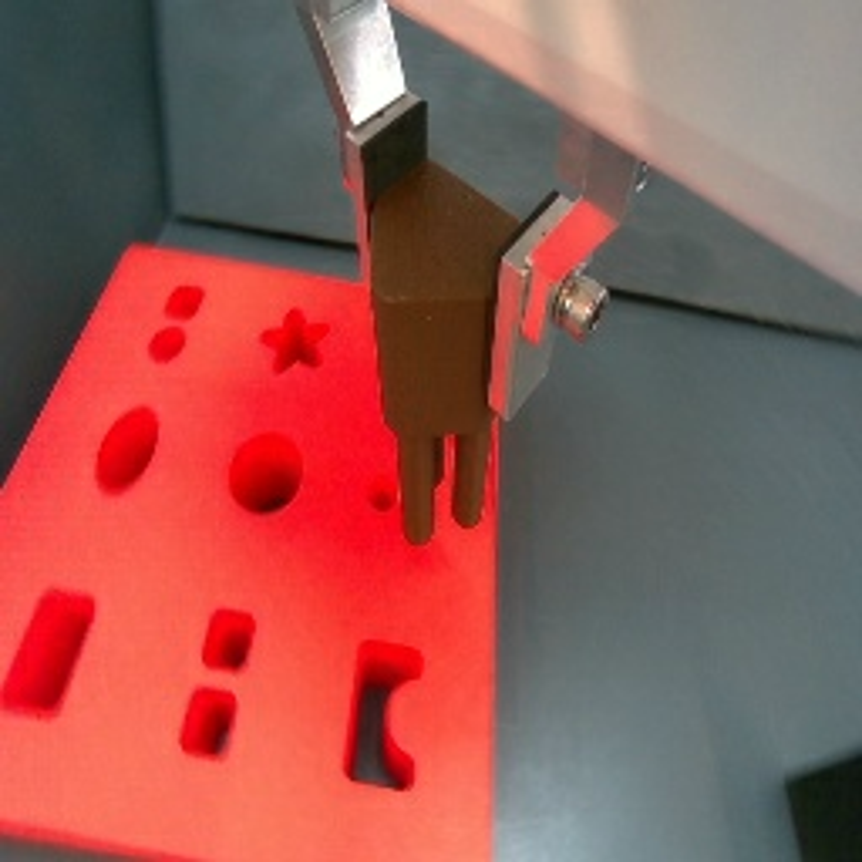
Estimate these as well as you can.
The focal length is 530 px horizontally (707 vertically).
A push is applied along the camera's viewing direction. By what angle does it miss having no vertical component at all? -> ~53 deg
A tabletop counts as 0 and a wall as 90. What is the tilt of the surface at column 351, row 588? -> ~1 deg
